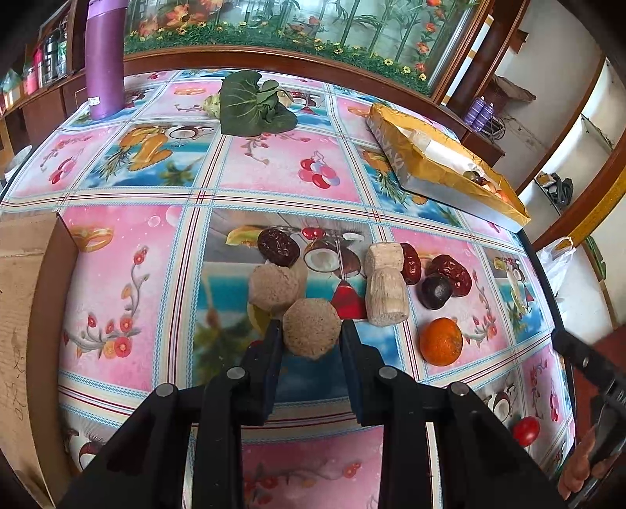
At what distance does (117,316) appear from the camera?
10.4 cm

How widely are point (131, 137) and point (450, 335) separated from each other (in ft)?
1.168

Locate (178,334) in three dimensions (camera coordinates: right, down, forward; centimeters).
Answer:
(-7.3, 3.9, 11.3)

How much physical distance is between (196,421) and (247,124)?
0.262 m

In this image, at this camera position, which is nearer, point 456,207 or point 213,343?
point 213,343

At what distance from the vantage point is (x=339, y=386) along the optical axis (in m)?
0.122

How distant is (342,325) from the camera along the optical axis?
4.47 inches

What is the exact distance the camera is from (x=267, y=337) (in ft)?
0.337

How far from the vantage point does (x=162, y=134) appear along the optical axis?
0.201 meters

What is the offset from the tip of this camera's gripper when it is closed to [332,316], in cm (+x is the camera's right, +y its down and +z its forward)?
(1.0, -0.9, -1.4)

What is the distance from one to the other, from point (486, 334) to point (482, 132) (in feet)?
5.023

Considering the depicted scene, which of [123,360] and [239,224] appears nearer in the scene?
[123,360]

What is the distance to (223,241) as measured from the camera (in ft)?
0.497

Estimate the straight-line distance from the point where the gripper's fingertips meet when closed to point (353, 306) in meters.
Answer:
0.035

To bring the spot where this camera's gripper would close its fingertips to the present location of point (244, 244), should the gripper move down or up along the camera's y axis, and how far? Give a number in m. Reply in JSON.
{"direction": "up", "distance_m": 0.047}

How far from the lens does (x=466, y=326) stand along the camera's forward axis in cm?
17.1

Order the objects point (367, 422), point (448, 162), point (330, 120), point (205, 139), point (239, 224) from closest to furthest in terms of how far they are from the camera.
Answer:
point (367, 422)
point (239, 224)
point (205, 139)
point (330, 120)
point (448, 162)

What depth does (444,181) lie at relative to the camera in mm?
227

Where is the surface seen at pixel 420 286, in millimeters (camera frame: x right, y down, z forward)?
(86, 18, 177)

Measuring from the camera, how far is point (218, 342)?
11.8 cm

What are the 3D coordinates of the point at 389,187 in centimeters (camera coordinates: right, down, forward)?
(8.5, -8.3, 24.5)

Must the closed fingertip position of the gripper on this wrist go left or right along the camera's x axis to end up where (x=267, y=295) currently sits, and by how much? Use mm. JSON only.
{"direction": "left", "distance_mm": 23}

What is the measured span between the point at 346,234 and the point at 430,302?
0.082 metres

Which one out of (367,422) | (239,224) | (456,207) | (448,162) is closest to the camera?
(367,422)

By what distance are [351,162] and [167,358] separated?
24.9cm

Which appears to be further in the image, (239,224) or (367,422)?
(239,224)

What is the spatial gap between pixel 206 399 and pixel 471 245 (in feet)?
0.951
